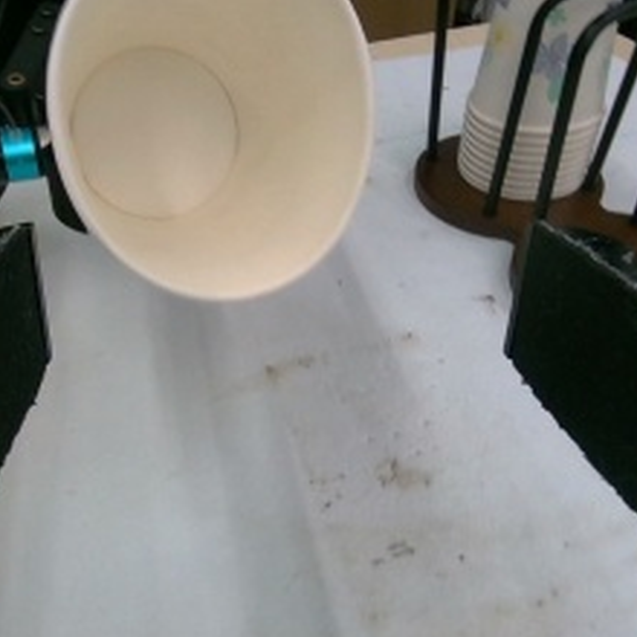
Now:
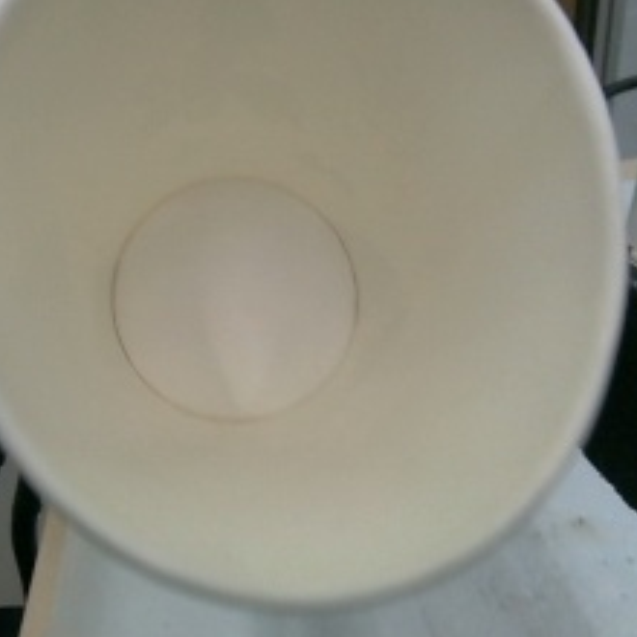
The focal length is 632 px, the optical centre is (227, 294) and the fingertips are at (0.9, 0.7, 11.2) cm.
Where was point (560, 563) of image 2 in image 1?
[390, 365]
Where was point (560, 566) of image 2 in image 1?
[389, 367]
